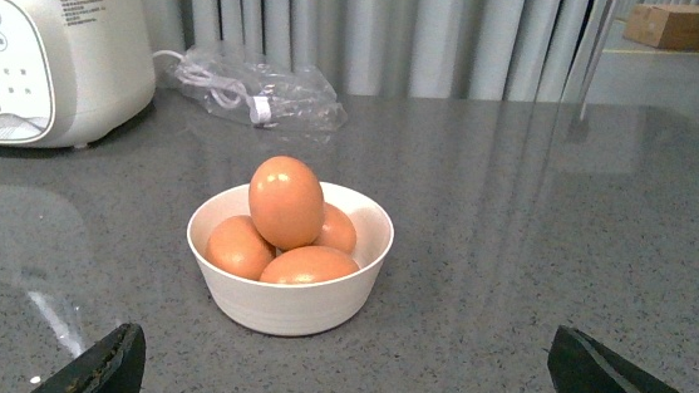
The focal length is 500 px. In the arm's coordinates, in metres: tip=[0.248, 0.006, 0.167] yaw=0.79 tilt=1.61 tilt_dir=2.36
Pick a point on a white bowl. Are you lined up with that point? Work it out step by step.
White bowl: at (291, 296)
Where the gripper would land if it went straight down: below the picture
Gap right in the picture ≈ -0.013 m
Gap up in the picture ≈ 0.127 m
Picture right, in the arm's axes = (cos(yaw), sin(yaw)) = (cos(0.79), sin(0.79)) = (0.704, 0.710)
Picture up, in the arm's axes = (-sin(yaw), cos(yaw)) = (-0.710, 0.704)
Move = gap right × picture right + gap up × picture up = -0.013 × (0.704, 0.710) + 0.127 × (-0.710, 0.704) = (-0.099, 0.080) m
Target = tip + move = (0.248, 0.006) + (-0.099, 0.080) = (0.149, 0.086) m
Length of the move = √((-0.099)² + 0.080²) = 0.127 m
Lined up (within 0.02 m)? 0.127 ≥ 0.02, so no
